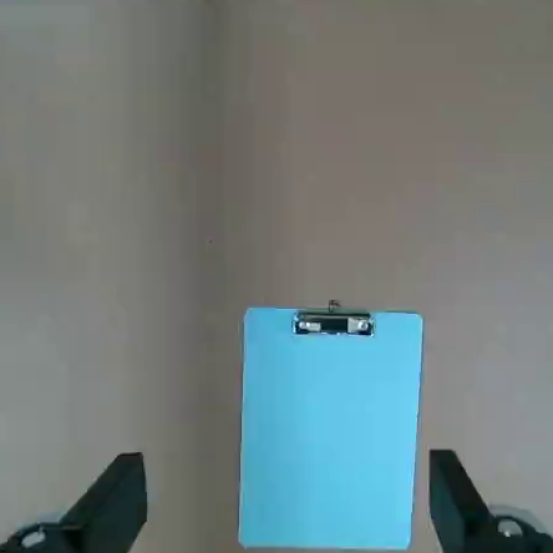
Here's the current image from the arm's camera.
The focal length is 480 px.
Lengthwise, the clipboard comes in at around 31.6 cm.
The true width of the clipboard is 22.0 cm.
